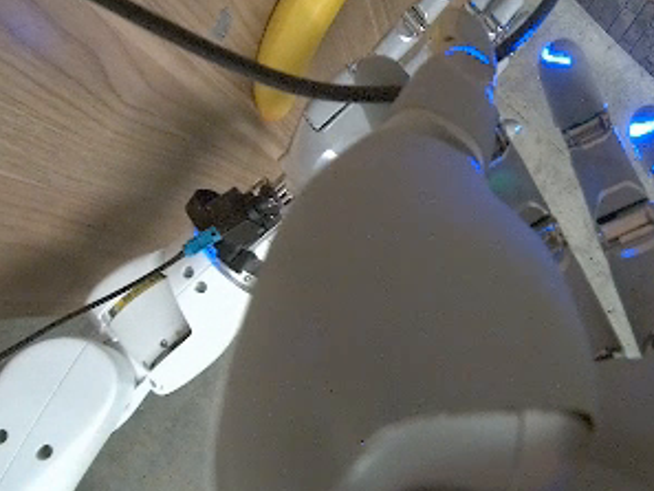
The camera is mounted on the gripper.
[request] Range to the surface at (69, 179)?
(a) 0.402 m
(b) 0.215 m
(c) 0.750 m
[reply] (a) 0.402 m
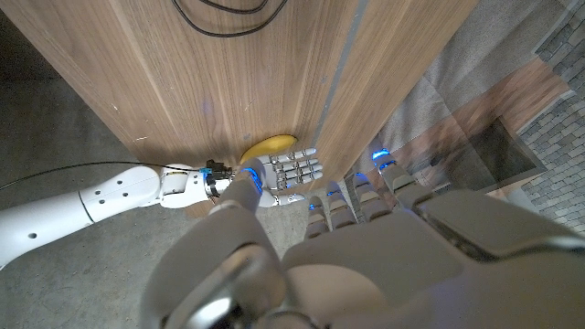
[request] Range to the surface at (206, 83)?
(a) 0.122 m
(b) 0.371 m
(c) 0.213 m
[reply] (b) 0.371 m
